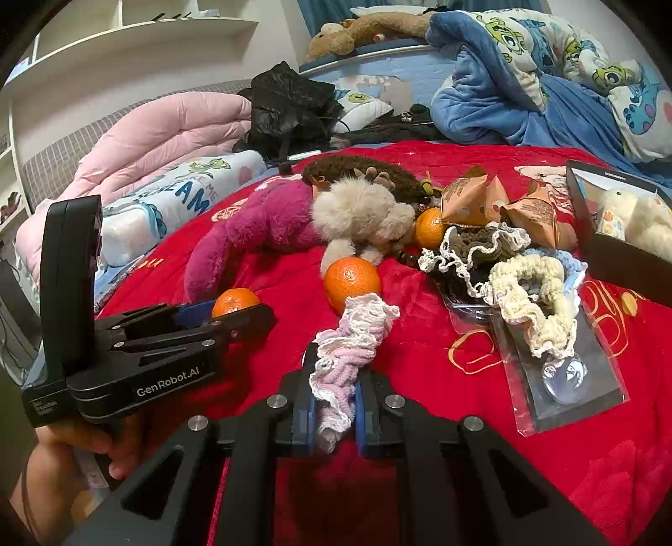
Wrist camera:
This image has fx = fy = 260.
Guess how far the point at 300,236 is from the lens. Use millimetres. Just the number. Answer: 241
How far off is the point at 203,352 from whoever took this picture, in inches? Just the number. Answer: 4.2
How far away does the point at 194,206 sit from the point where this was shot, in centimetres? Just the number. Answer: 52.4
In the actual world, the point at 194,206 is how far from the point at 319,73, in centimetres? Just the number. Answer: 116.3
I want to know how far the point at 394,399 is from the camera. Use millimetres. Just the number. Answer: 77
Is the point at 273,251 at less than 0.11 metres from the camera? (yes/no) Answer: No
